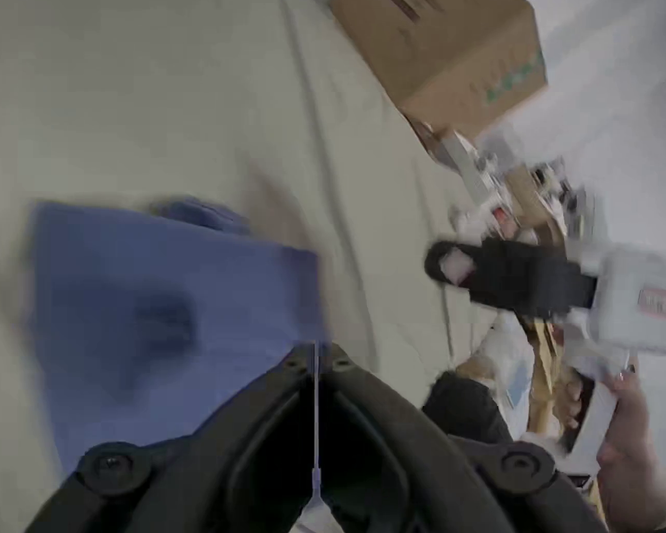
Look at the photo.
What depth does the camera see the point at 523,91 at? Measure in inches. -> approximately 31.3 in
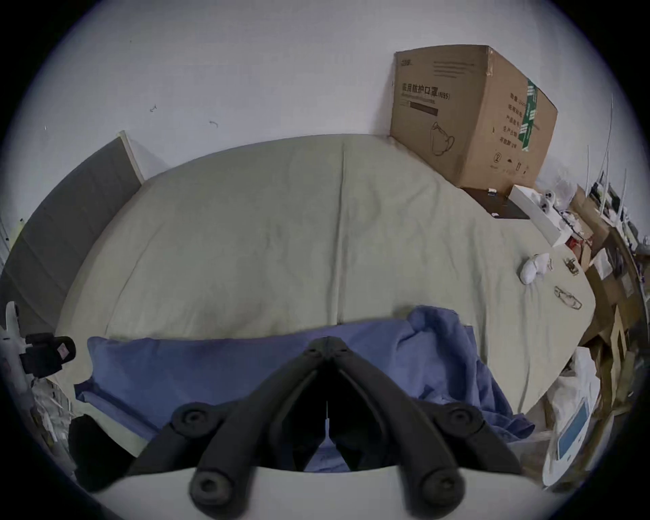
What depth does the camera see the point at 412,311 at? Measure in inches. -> approximately 9.2 in
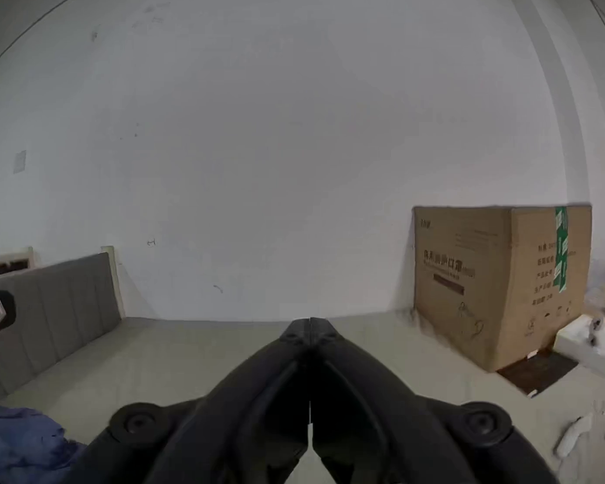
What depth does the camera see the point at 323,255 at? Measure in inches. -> approximately 43.3 in
